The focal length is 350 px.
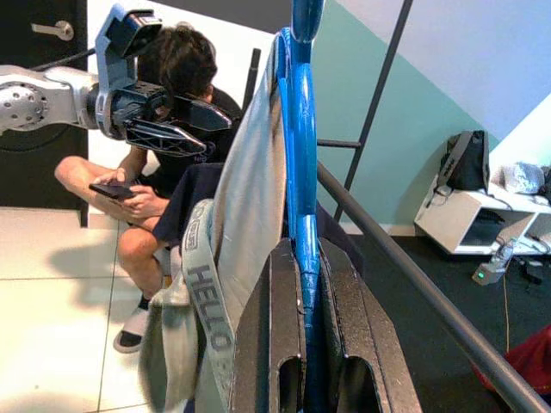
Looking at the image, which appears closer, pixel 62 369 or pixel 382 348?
pixel 382 348

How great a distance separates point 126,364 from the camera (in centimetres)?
104.6

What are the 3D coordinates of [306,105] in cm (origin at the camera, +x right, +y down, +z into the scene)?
(0.9, -2.7, 9.6)

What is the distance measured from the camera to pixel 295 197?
0.094 meters

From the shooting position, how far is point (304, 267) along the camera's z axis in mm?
84

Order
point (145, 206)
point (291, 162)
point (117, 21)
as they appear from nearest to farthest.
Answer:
point (291, 162) < point (117, 21) < point (145, 206)

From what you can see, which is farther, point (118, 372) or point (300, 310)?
point (118, 372)

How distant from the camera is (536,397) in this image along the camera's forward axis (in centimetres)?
26.7

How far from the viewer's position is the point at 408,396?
60 mm

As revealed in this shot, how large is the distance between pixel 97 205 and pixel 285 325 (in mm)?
1022

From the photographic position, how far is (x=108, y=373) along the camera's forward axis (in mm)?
1011

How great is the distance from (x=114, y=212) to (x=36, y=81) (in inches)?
26.58

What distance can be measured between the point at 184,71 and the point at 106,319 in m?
0.846

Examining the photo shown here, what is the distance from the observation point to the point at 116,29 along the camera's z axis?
0.304 m

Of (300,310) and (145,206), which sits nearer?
(300,310)

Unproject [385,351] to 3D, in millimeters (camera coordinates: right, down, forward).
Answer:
(21, 28, 65)

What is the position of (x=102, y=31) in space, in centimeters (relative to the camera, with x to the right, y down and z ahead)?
(-15.3, -15.2, 31.0)

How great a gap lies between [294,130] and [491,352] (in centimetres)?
30.6

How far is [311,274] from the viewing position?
8.3cm

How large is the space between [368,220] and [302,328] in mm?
277

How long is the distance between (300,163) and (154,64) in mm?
856

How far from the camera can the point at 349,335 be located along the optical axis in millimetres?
67

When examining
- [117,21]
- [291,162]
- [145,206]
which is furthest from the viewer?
[145,206]
